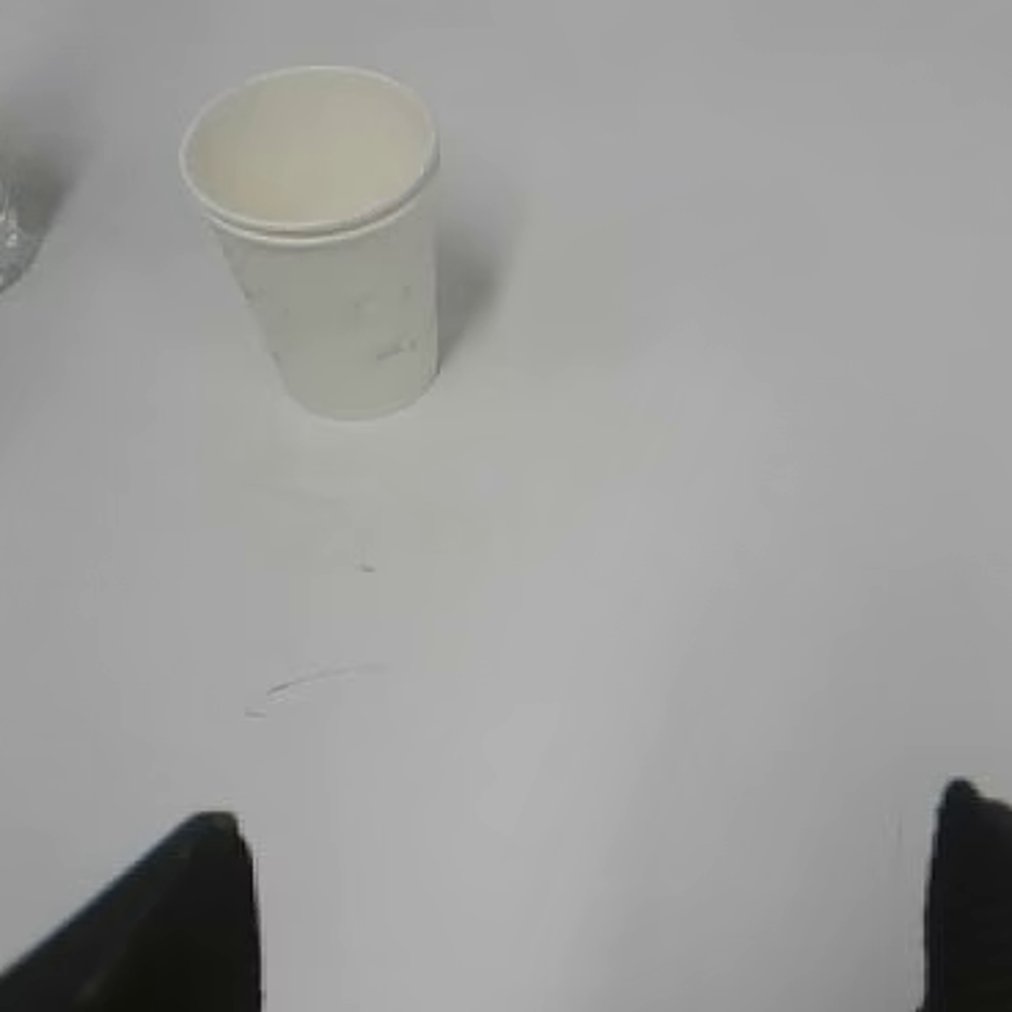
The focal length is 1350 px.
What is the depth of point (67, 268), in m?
0.49
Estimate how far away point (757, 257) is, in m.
0.50
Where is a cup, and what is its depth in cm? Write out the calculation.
Position in the image: (328, 240)
Endpoints: (240, 286), (432, 190)
Span in pixels = sqrt((432 - 240)^2 + (286 - 190)^2) = 215 px
Physical span: about 6.2 cm
Depth = focal length * physical span / span in pixels = 1350 * 6.2 / 215 = 38.9 cm
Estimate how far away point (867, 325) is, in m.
0.47
